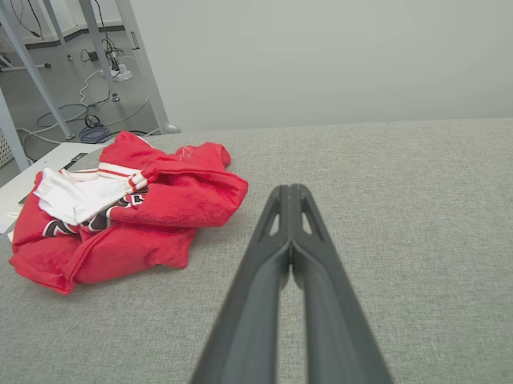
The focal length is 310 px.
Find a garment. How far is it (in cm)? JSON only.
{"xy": [139, 233], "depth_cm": 25.2}
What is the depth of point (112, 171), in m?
0.37
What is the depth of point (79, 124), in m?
1.36
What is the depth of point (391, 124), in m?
0.45
